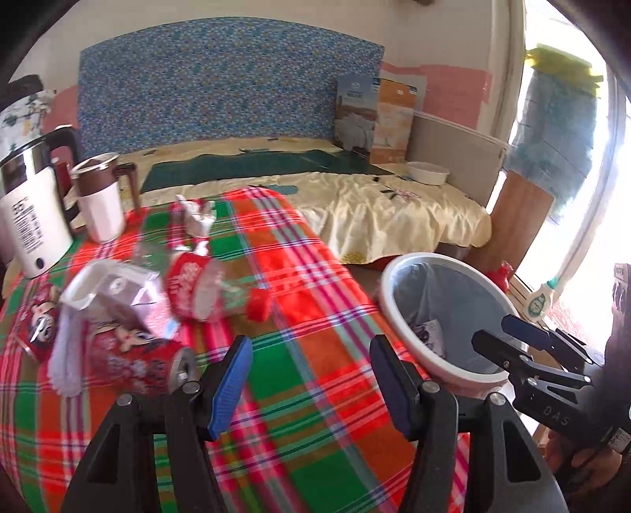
* **the red cap @ (259,300) - width:** 2.1 cm
* **camera-to-red cap @ (259,300) distance:** 20.1 cm
* **depth reading for the white trash bin:** 39.0 cm
